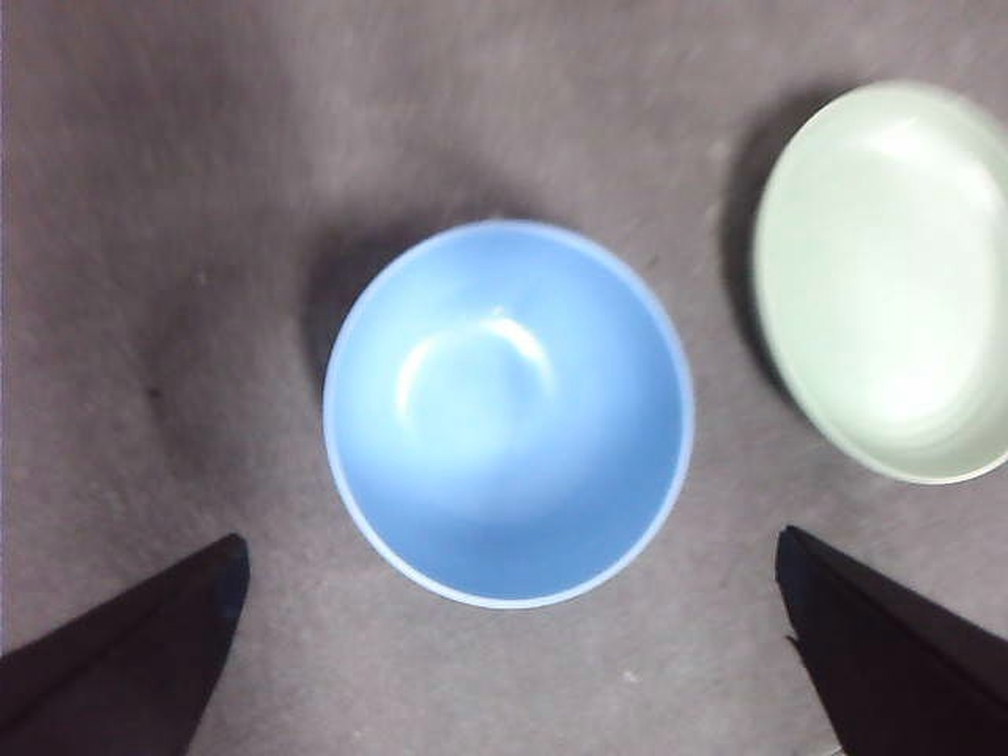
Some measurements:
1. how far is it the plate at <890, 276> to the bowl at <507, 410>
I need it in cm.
22.0 centimeters.
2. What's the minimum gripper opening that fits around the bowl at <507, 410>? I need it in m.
0.138 meters.
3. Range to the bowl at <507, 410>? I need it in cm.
30.6 centimeters.
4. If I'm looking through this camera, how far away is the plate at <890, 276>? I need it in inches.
14.7 inches.
